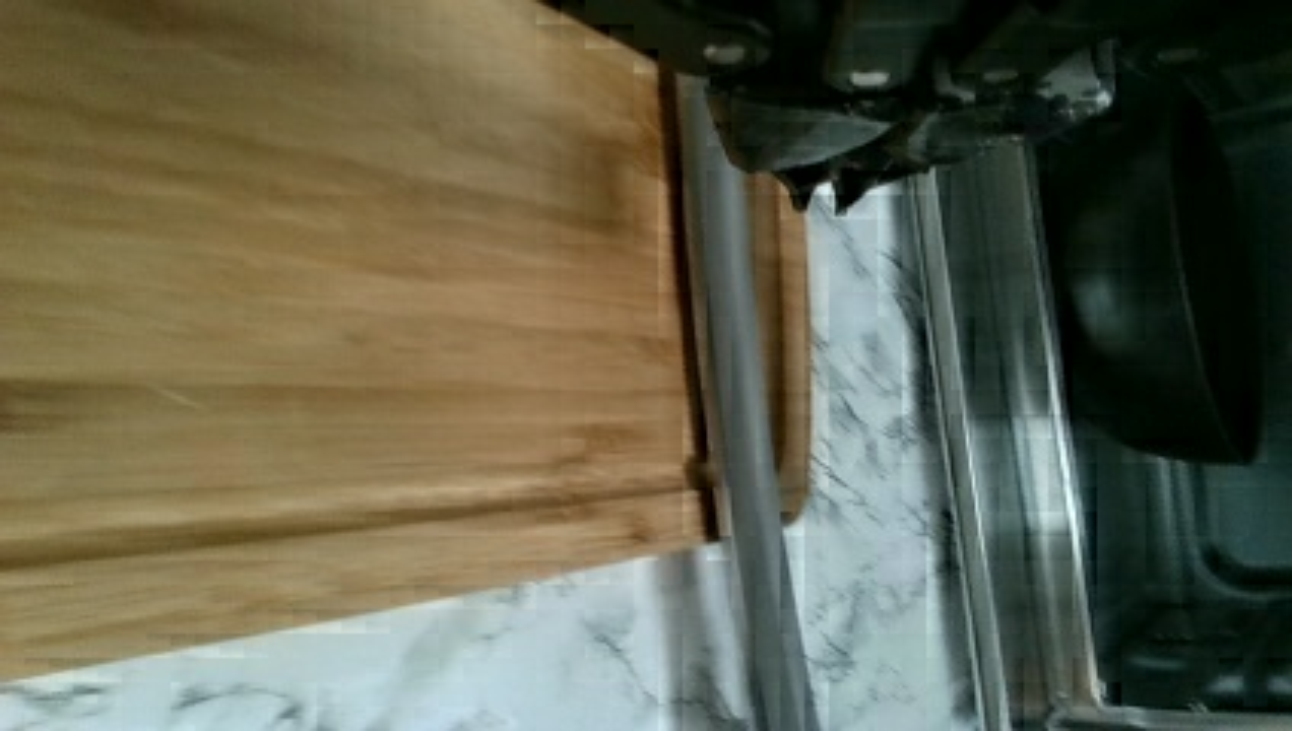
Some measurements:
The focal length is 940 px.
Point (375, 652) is 0.0 centimetres above the countertop.
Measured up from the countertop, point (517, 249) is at 1.8 centimetres.
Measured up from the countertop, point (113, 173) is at 1.6 centimetres.
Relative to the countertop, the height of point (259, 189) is 1.7 centimetres.
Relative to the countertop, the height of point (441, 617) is 0.0 centimetres.
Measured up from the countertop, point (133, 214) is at 1.7 centimetres.
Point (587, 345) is 1.8 centimetres above the countertop.
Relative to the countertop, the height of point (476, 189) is 1.7 centimetres.
